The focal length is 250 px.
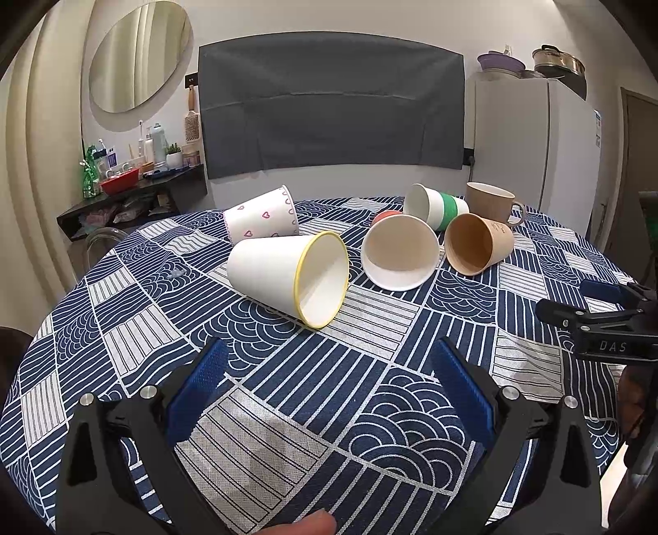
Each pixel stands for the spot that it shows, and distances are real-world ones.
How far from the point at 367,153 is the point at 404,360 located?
3.217 feet

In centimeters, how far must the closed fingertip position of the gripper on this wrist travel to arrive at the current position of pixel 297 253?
6.4

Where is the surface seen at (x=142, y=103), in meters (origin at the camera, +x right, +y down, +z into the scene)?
(-0.801, -0.713, 0.692)

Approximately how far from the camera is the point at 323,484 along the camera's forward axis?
3.77 inches

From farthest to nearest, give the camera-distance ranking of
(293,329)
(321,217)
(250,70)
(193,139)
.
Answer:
1. (193,139)
2. (250,70)
3. (321,217)
4. (293,329)

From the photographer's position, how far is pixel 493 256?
9.10 inches

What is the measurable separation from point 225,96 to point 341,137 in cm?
51.4

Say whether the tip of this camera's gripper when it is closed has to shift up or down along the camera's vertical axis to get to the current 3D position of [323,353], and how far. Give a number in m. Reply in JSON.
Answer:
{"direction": "down", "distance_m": 0.028}

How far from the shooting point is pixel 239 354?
17.7 cm

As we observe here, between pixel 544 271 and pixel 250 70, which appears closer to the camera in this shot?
pixel 544 271

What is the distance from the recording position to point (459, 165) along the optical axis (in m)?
1.049

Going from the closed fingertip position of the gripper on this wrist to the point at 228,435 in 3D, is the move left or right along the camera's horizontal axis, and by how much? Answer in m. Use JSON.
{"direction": "left", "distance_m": 0.059}

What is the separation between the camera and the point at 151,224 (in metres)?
0.471

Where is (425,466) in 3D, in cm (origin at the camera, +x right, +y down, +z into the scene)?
(5.4, 10.9, 10.0)

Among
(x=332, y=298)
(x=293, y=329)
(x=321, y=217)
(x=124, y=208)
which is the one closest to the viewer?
(x=293, y=329)

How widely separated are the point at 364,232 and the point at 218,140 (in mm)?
847

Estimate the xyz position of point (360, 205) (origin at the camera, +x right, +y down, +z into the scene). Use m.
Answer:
(0.063, -0.124, 0.486)

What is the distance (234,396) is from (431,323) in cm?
16.6

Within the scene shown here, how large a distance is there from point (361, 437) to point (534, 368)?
15.1 centimetres

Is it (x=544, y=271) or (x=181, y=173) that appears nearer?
(x=544, y=271)

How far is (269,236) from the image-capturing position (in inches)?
12.70

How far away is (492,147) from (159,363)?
4.267 ft

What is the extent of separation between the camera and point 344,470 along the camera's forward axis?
0.103 metres

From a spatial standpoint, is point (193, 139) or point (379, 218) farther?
point (193, 139)

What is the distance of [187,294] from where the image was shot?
0.242m

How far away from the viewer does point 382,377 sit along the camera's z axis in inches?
6.25

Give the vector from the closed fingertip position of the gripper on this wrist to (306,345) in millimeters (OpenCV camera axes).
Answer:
(-17, 24, 56)
